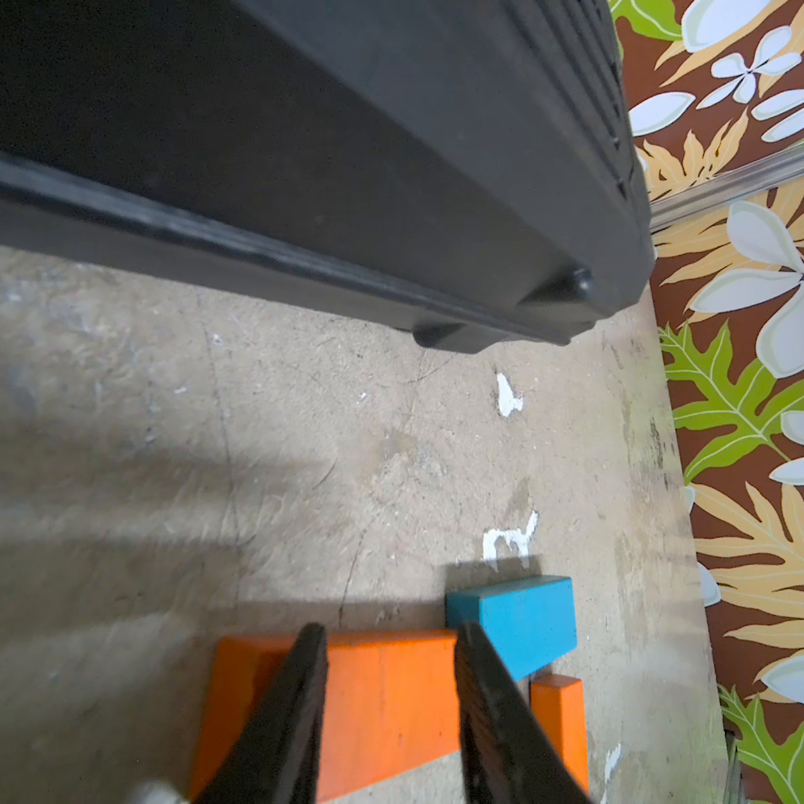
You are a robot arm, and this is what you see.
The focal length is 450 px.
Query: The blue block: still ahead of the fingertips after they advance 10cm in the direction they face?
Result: no
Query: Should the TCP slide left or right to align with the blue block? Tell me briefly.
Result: Right for the blue block.
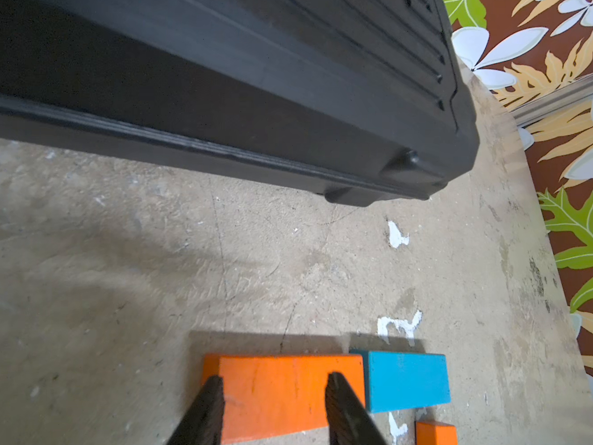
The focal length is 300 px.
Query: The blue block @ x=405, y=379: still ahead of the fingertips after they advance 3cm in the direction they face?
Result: yes
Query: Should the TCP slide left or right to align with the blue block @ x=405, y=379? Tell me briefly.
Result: Right for the blue block @ x=405, y=379.
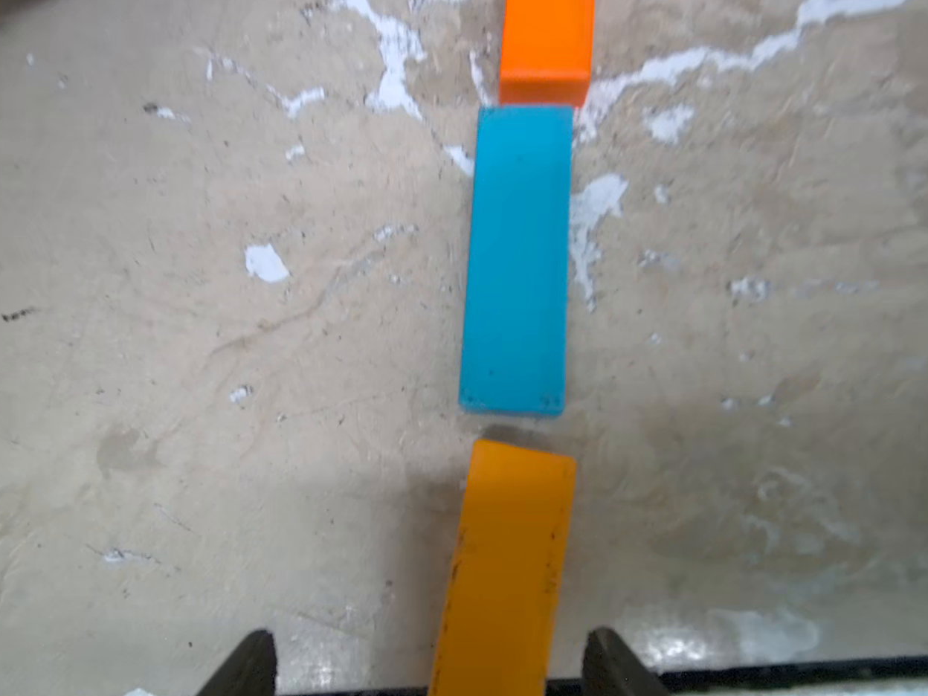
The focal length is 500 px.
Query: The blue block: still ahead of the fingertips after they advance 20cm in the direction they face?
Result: no
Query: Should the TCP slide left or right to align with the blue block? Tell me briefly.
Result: Right for the blue block.
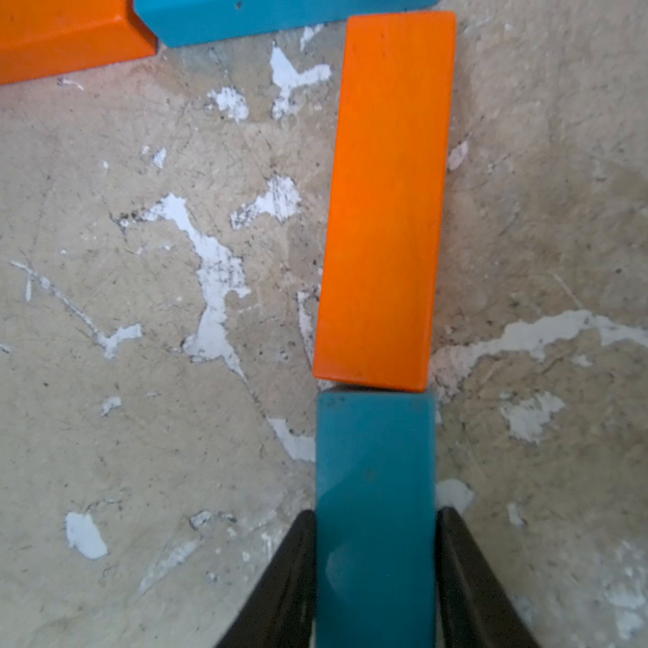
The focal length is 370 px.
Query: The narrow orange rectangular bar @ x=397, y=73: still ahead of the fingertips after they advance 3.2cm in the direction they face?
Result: yes
